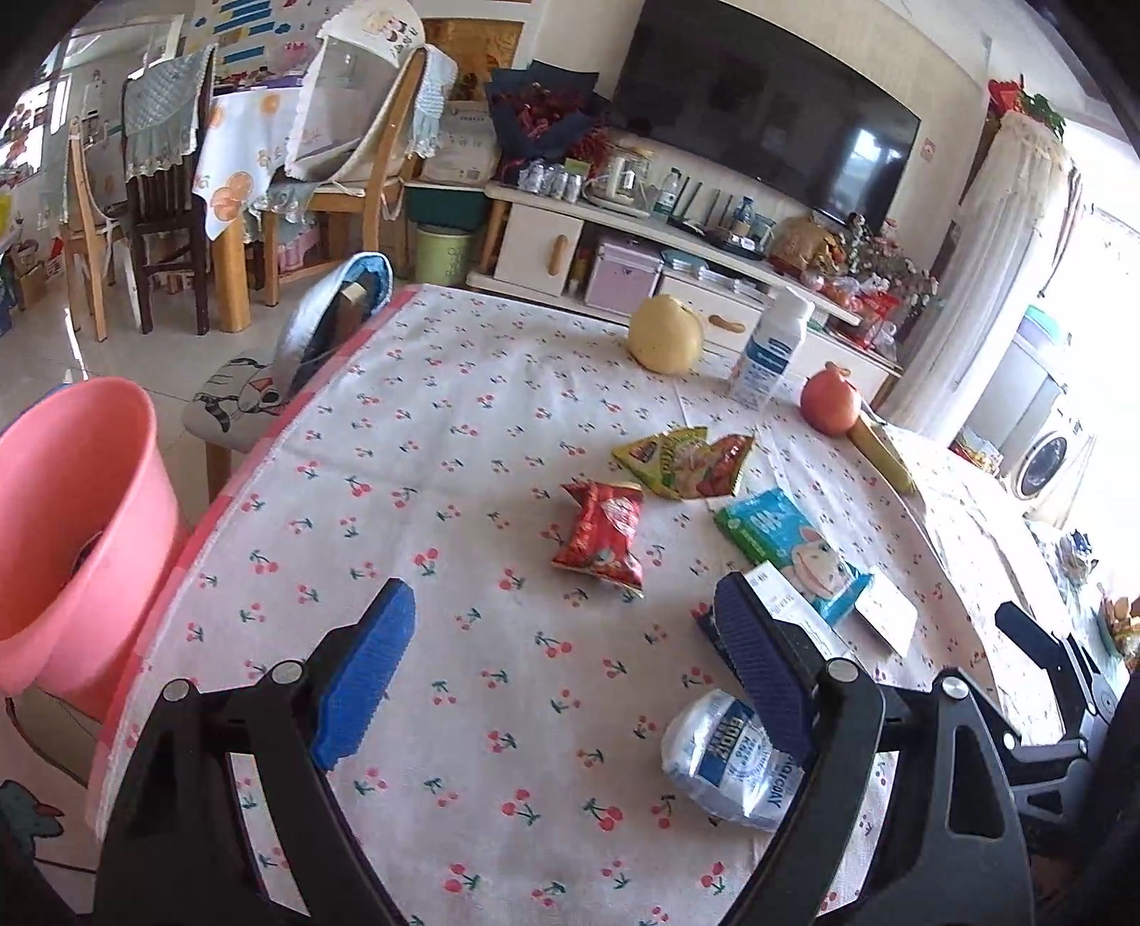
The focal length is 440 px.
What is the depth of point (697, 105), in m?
1.124
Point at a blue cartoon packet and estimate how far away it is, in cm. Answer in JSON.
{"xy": [794, 552], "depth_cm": 26.0}
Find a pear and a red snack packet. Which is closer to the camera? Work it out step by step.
Pear: pixel (665, 336), depth ≈ 40.7 cm
Red snack packet: pixel (599, 533), depth ≈ 23.4 cm
Compare the depths: 23.4 < 40.7
Answer: red snack packet
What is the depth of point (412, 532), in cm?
22.8
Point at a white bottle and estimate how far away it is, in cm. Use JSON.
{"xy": [769, 348], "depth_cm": 40.1}
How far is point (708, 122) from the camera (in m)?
1.166
